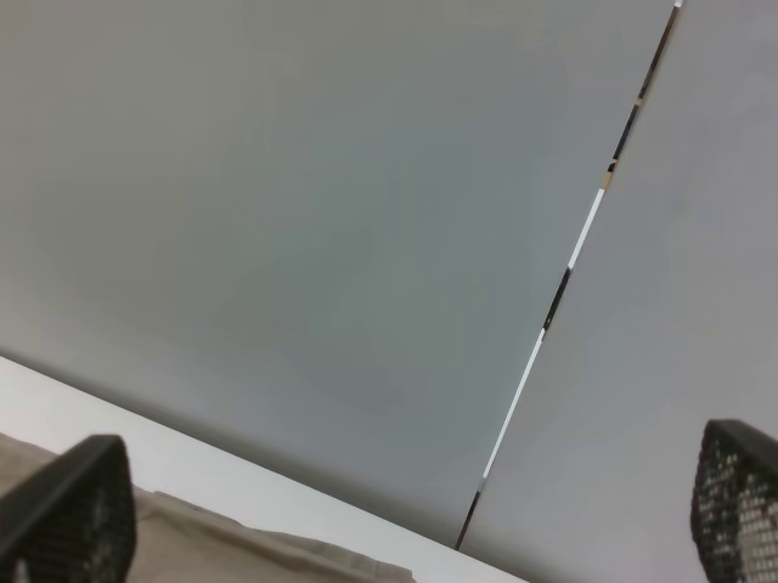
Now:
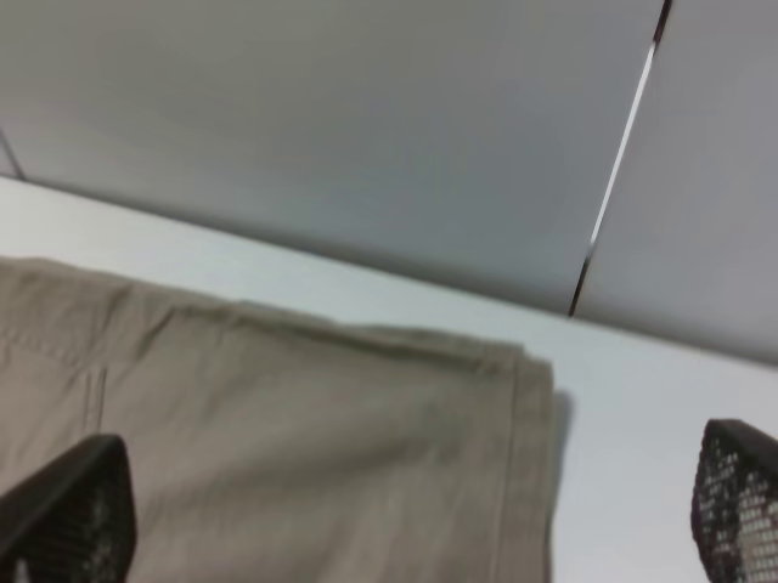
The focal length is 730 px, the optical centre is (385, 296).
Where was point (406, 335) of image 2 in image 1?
[307, 548]
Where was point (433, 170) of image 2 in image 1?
[353, 399]
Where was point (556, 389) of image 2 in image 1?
out of view
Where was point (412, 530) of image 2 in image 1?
out of view
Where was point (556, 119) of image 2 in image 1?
[460, 377]
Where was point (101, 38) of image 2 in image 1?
[84, 243]
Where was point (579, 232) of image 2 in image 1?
[471, 473]
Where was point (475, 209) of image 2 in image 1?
[385, 438]
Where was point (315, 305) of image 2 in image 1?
[226, 506]
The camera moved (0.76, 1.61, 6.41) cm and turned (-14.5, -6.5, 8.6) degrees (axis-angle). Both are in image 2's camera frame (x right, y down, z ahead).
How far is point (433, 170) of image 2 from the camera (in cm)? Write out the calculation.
In image 1: (353, 399)
Lens distortion: small
Corrected for the turn = (353, 399) rotated by (14.5, 6.5, -8.6) degrees = (438, 211)
Disparity in y = 211 − 170 = 41 px
Pixels from centre = 211 − 296 = -85 px
Depth = (focal length × move down − pixels from centre × move ahead) ÷ disparity = (730 × 1.61 − (-85) × 6.41) ÷ 41 = (1175.3 − (-544.85)) ÷ 41 = 1720.15 ÷ 41 = 42.0 cm
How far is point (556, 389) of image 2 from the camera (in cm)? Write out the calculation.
In image 1: out of view, so can't triangulate
Estimated depth ≈ 41.5 cm
